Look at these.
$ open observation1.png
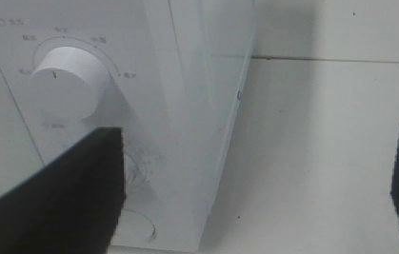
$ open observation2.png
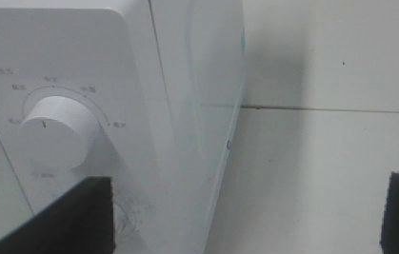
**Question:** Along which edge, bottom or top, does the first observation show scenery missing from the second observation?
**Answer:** bottom

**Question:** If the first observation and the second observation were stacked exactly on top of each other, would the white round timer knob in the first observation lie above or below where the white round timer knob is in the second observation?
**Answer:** above

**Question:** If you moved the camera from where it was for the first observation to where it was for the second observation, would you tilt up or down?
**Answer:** up

